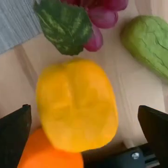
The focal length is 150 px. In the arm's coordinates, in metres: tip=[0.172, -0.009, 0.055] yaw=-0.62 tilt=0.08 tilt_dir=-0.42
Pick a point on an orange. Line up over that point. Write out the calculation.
Orange: pixel (49, 151)
Where the gripper would land: (86, 106)
Offset right in the image ~ -0.032 m
Offset up in the image ~ -0.058 m
Image right, in the arm's axes = (cos(yaw), sin(yaw)) = (cos(-0.62), sin(-0.62)) = (0.814, -0.581)
Image up, in the arm's axes = (-sin(yaw), cos(yaw)) = (0.581, 0.814)
Move = offset right * image right + offset up * image up = -0.032 * (0.814, -0.581) + (-0.058) * (0.581, 0.814) = (-0.060, -0.029) m
Target = tip + move = (0.172, -0.009) + (-0.060, -0.029) = (0.112, -0.038) m
Distance to move = sqrt((-0.060)**2 + (-0.029)**2) = 0.067 m
Lined up before moving (within 0.02 m)? 0.067 >= 0.02, so no
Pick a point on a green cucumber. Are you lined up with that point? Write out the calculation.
Green cucumber: pixel (167, 53)
Where the gripper would land: (86, 106)
Offset right in the image ~ 0.078 m
Offset up in the image ~ 0.036 m
Image right, in the arm's axes = (cos(yaw), sin(yaw)) = (cos(-0.62), sin(-0.62)) = (0.814, -0.581)
Image up, in the arm's axes = (-sin(yaw), cos(yaw)) = (0.581, 0.814)
Move = offset right * image right + offset up * image up = 0.078 * (0.814, -0.581) + 0.036 * (0.581, 0.814) = (0.084, -0.016) m
Target = tip + move = (0.172, -0.009) + (0.084, -0.016) = (0.256, -0.025) m
Distance to move = sqrt(0.084**2 + (-0.016)**2) = 0.086 m
Lined up (within 0.02 m)? 0.086 >= 0.02, so no
